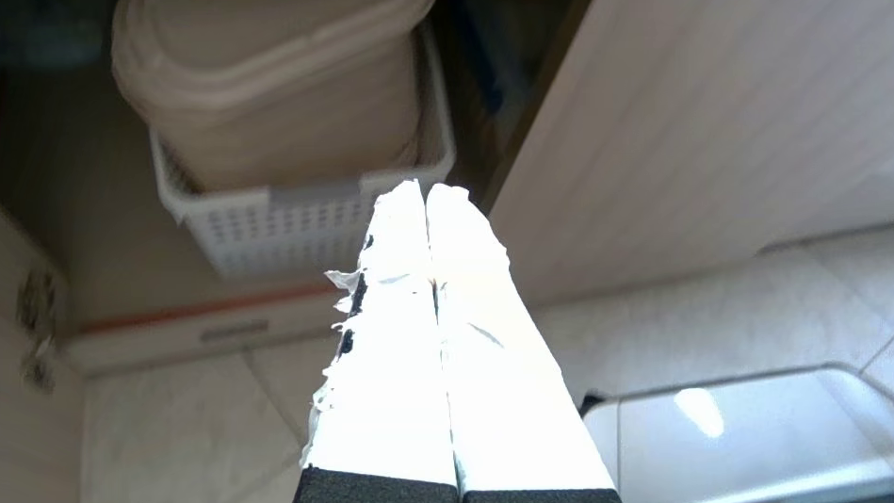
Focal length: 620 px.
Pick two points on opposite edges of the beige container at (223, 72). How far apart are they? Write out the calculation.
Actual size ≈ 23.4 cm
Endpoints: (118, 82), (414, 55)
Apparent size = √((414 − 118)² + (82 − 55)²) = 297 px
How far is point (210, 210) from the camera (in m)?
0.53
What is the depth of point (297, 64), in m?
0.44
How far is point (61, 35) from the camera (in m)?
0.83
